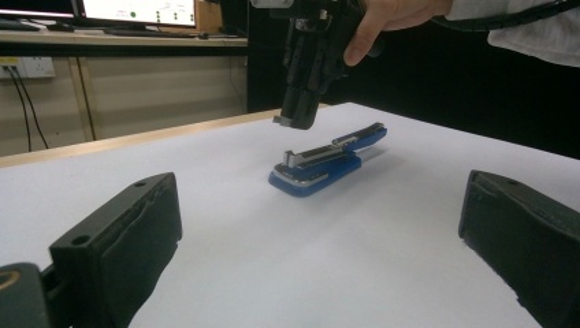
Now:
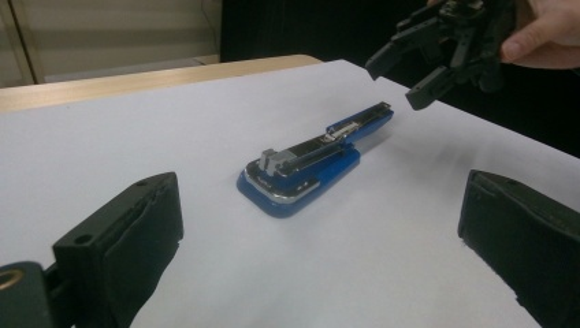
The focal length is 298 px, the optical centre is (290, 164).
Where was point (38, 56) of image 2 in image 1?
[101, 131]
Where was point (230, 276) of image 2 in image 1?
[266, 226]
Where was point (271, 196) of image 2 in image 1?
[293, 182]
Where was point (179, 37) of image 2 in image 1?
[212, 105]
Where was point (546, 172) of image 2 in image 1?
[532, 168]
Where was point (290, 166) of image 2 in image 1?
[305, 162]
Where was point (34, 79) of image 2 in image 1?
hidden
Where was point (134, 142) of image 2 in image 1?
[194, 160]
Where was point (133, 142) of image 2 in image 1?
[194, 160]
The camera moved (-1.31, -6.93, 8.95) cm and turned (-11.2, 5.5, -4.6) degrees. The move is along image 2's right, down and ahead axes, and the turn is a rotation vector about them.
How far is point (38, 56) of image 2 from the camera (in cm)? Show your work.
In image 1: (101, 131)
Lens distortion: small
With the camera's turn undone = (101, 131) rotated by (11.2, -5.5, 4.6) degrees = (53, 47)
Disparity in x = 53 - 38 = 15 px
Pixels from centre = 53 - 290 = -237 px
Depth = (focal length · move right - pixels from centre · move ahead) / disparity = (298 · (-1.31) - (-237) · 8.95) / 15 = (-390.38 - (-2121.15)) / 15 = 1730.77 / 15 = 115.4 cm
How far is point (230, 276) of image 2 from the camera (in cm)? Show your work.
In image 1: (266, 226)
Lens distortion: small
With the camera's turn undone = (266, 226) rotated by (11.2, -5.5, 4.6) degrees = (235, 164)
Disparity in y = 164 - 276 = -112 px
Pixels from centre = 164 - 164 = 0 px
Depth = (focal length · move down - pixels from centre · move ahead) / disparity = (298 · (-6.93) - 0 · 8.95) / (-112) = (-2065.14 - 0) / (-112) = -2065.14 / (-112) = 18.4 cm
